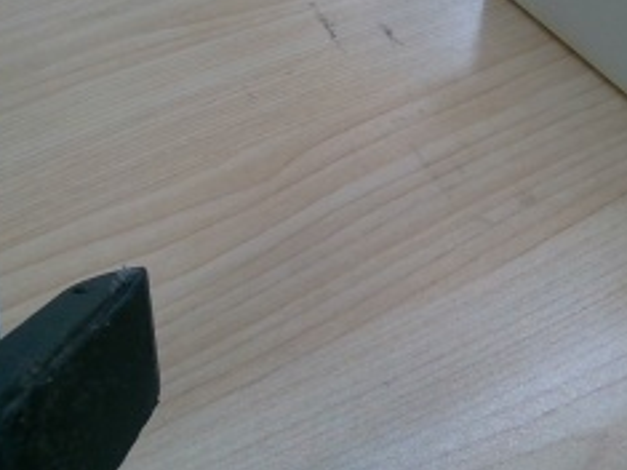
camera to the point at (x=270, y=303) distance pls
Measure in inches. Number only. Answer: 7
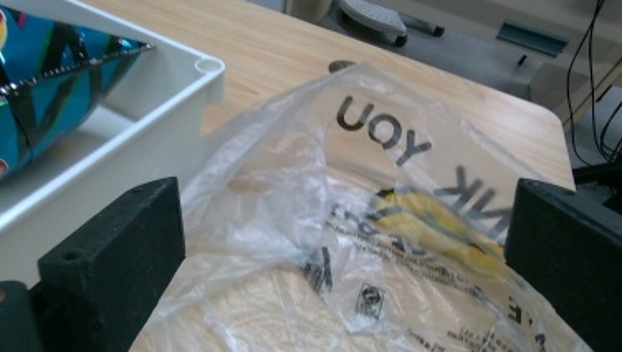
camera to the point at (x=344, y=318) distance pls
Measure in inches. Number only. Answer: 8
